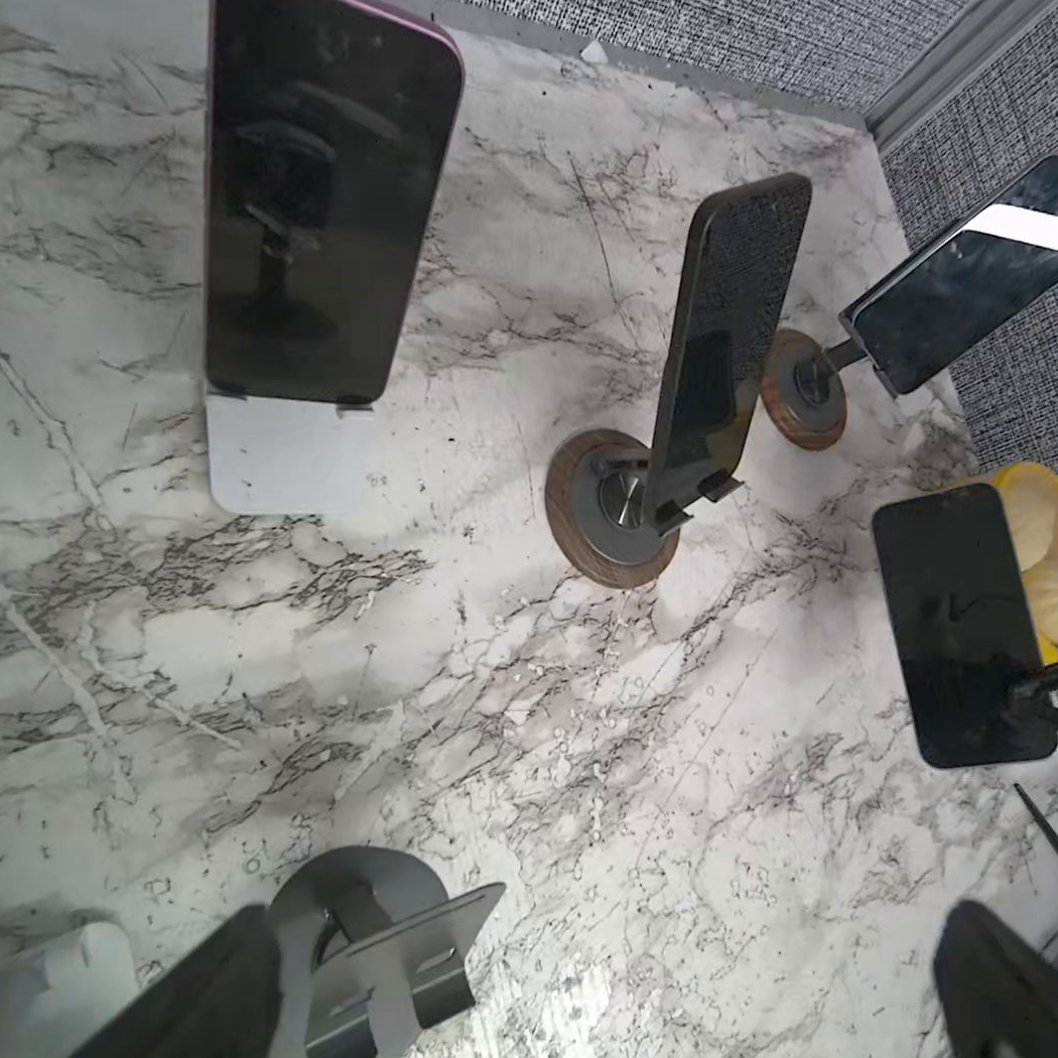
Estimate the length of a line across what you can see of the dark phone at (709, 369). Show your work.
Actual size: about 14.2 cm
Edges: (674, 506), (759, 181)
Size in the image = sqrt((759 - 674)^2 + (506 - 181)^2) = 336 px
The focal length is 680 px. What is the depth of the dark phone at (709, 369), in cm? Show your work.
Depth = focal length * actual size / size in the image = 680 * 14.2 / 336 = 28.7 cm
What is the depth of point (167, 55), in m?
0.335
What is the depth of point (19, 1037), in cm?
19.0
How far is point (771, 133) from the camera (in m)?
0.595
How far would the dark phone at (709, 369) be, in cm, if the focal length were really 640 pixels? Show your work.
Depth = focal length * actual size / size in the image = 640 * 14.2 / 336 = 27.0 cm
